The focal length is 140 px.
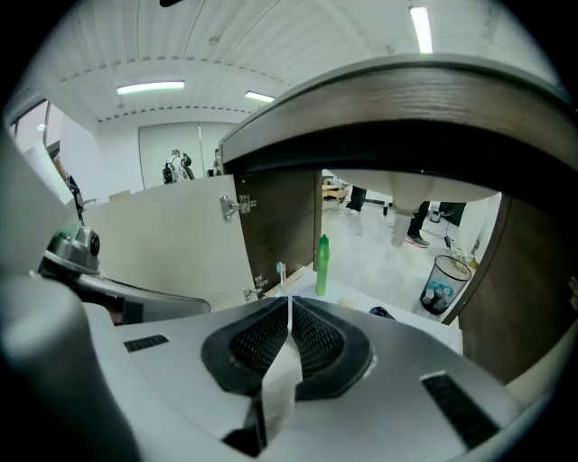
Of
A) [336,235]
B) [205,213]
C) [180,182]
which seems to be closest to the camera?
[180,182]

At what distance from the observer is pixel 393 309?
383mm

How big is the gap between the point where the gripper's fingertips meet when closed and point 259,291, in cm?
37.9

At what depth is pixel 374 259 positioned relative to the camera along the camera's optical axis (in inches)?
42.06

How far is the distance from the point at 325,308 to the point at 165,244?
33.4 cm

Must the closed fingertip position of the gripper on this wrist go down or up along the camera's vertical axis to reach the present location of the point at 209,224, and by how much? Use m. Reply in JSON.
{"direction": "up", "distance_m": 0.070}

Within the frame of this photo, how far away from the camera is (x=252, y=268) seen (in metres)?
0.443

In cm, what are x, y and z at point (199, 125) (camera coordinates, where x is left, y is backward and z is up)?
(263.6, -298.4, 309.3)

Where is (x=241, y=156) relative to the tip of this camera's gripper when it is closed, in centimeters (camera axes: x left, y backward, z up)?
(8.5, -13.1, 19.8)

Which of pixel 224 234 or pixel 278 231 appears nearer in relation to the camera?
pixel 224 234

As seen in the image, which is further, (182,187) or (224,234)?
(224,234)

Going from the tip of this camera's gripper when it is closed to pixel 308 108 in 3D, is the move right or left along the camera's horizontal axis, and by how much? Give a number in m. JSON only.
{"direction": "right", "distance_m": 0.028}

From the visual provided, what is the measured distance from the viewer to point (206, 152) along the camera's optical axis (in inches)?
134.36

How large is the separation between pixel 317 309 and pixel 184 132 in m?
4.924

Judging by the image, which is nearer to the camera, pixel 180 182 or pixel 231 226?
pixel 180 182

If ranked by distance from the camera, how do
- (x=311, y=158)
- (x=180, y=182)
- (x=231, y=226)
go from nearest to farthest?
(x=311, y=158) < (x=180, y=182) < (x=231, y=226)

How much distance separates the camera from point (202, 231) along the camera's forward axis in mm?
291

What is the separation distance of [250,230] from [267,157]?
0.251 m

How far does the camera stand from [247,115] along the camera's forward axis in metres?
3.647

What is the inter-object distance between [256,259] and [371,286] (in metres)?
0.802

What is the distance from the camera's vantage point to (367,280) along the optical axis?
0.864m

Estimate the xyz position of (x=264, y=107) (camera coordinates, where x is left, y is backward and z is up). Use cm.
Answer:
(3.8, -16.3, 18.6)

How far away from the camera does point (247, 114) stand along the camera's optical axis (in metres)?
3.646

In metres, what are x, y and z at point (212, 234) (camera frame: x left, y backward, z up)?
(0.187, -0.309, -0.006)

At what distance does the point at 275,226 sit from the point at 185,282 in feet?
1.066

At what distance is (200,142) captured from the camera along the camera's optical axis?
320.3 centimetres

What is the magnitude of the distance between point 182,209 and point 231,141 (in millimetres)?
181
